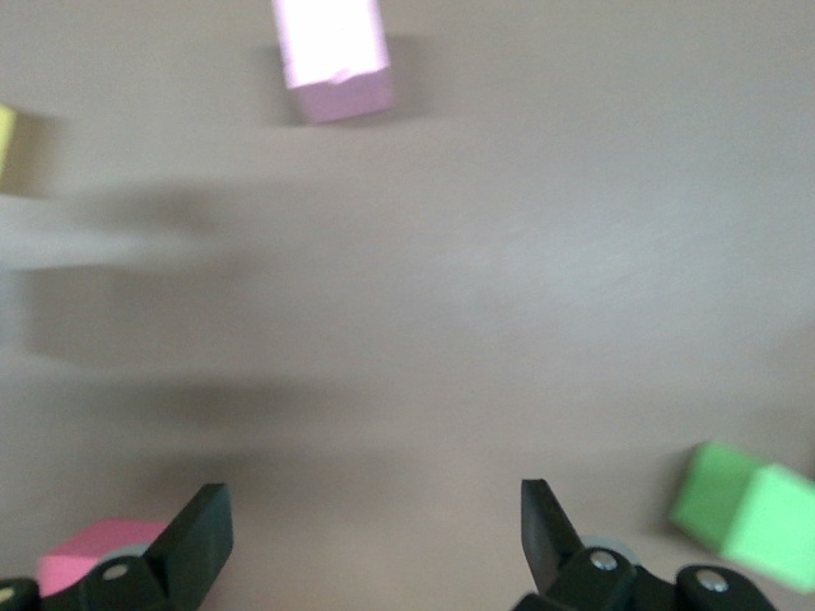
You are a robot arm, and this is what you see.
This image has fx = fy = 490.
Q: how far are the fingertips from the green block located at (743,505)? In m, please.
I estimate 0.268 m.

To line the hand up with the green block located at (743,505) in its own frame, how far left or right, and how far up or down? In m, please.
It's 0.220 m right and 0.080 m down.

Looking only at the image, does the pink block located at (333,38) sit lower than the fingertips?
No.

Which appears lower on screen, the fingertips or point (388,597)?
In the image, point (388,597) appears lower than the fingertips.

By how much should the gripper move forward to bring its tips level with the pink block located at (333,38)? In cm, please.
Roughly 17.5 cm.

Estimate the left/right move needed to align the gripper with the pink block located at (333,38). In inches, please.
My estimate is 1.5 in left.

